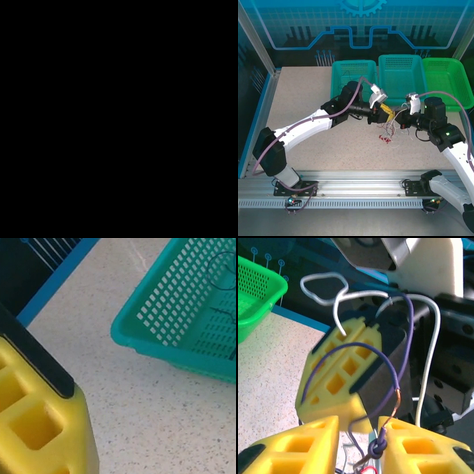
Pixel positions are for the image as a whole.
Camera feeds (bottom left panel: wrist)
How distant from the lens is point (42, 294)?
0.851 meters

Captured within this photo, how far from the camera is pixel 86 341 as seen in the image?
25.09 inches

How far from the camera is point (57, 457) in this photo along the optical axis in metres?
0.085

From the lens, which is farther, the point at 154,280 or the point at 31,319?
the point at 31,319

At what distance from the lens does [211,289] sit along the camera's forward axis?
51.6 cm

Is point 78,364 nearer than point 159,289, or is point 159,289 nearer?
point 159,289

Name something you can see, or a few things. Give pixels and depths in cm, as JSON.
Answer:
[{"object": "teal basket", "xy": [160, 305], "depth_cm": 46.9}]

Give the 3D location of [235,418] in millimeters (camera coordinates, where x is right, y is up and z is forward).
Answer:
(136, -72, 385)

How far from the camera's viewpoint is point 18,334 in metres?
0.102

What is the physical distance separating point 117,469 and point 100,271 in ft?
1.489

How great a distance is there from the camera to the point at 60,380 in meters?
0.096

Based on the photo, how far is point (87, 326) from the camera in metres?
0.663

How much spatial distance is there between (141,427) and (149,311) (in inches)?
5.99

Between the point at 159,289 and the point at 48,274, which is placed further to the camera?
the point at 48,274

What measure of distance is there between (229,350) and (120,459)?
0.202 metres

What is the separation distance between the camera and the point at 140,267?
0.686 meters

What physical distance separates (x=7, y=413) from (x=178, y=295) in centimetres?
42.2

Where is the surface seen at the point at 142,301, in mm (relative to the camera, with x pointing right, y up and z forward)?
(32, 69, 451)
